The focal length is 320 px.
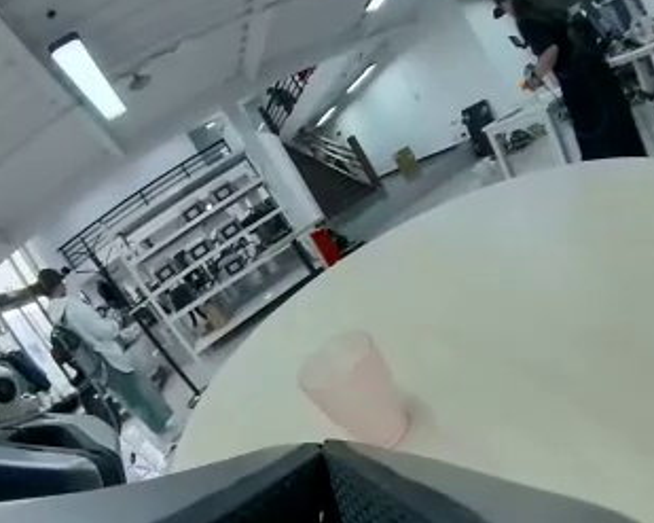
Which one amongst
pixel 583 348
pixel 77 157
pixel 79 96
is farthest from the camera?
pixel 77 157

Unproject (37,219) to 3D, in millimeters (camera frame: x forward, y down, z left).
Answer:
(3242, -604, 3706)

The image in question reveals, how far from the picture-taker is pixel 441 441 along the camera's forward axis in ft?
0.787

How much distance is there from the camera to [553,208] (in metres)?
0.501

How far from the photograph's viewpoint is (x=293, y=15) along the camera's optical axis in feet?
10.661

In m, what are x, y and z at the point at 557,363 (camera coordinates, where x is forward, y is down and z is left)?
(0.240, 0.088, -0.206)

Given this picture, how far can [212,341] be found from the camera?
3.776 meters

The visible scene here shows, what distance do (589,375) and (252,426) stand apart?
16.02 inches

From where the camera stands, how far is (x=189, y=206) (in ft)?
12.228

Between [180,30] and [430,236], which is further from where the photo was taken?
[180,30]

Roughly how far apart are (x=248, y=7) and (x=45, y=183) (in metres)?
3.018

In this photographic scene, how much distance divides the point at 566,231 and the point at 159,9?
3.125 metres

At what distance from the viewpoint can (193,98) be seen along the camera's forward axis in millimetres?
3843

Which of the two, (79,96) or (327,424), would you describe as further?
(79,96)

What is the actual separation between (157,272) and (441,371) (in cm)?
405.2

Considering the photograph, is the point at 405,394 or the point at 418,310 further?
the point at 418,310

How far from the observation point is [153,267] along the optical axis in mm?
3689

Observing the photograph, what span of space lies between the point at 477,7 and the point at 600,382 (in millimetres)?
6021

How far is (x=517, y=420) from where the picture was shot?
0.216m

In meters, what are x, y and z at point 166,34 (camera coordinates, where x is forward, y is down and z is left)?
(2.418, -2.094, 1.451)

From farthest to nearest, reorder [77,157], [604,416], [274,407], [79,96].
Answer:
[77,157] > [79,96] > [274,407] > [604,416]

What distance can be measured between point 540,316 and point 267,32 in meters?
3.964

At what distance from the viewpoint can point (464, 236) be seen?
2.062ft
